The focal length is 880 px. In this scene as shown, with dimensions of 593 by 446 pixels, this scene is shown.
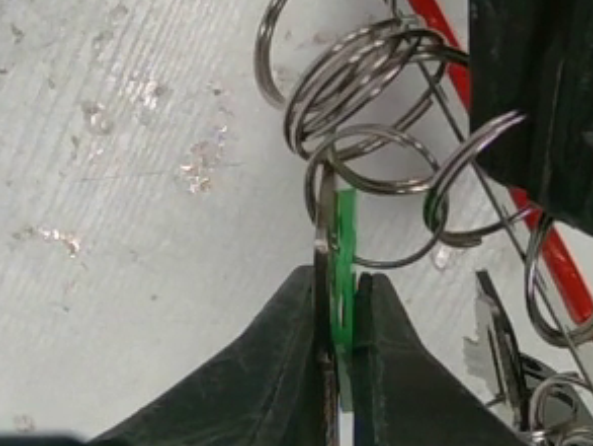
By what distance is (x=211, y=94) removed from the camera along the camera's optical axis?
259mm

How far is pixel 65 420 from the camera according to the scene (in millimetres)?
285

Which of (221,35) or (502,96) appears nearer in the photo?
(502,96)

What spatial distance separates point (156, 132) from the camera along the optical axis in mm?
262

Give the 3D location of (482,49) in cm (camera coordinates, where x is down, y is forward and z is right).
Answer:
(-2.0, 9.8, 2.1)

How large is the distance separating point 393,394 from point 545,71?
39 mm

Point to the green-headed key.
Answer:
(341,240)

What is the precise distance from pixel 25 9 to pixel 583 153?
20.1cm

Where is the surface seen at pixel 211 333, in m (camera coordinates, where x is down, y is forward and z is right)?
(0.034, 0.277, -0.026)

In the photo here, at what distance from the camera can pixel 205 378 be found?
0.097m

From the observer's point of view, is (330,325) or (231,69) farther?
(231,69)

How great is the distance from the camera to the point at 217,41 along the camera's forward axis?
0.255m

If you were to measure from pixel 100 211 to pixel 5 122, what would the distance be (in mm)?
37

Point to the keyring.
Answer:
[353,80]

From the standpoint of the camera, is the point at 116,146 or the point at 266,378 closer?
the point at 266,378

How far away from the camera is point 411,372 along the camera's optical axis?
0.097m

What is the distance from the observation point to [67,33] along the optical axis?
25.5cm

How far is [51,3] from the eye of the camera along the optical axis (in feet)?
0.829
